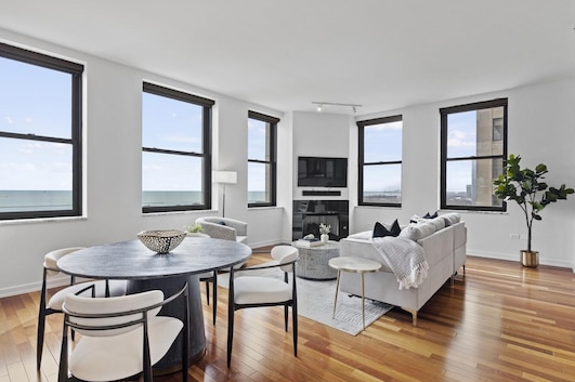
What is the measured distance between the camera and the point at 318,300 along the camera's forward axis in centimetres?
335

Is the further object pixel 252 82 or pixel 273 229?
pixel 273 229

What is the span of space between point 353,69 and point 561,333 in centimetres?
371

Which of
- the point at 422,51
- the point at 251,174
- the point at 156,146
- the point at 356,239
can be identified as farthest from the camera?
the point at 251,174

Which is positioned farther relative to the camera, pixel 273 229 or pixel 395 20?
pixel 273 229

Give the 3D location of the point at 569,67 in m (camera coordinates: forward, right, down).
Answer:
(4.50, 3.79, -1.66)

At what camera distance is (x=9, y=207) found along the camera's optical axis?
3485mm

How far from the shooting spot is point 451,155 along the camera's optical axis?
6.14m

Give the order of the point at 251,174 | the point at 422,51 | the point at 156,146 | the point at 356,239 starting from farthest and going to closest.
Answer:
the point at 251,174 → the point at 156,146 → the point at 422,51 → the point at 356,239

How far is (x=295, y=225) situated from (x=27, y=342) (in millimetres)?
4933

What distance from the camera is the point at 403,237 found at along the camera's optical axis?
298cm

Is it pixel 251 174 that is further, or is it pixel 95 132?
pixel 251 174

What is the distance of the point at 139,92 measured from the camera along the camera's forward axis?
4491 millimetres

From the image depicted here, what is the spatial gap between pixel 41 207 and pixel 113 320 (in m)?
3.29

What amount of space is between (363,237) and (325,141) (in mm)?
3961

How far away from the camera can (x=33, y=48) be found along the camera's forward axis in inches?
140

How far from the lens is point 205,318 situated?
289 centimetres

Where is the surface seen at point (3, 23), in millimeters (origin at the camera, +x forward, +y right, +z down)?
(3256, -2940, -1735)

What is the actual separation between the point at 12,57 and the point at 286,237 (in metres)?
5.18

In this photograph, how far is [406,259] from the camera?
9.31 ft

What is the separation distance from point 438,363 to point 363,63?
360 cm

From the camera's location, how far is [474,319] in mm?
2956

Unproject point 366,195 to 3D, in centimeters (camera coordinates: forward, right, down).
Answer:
(733, 179, 11)
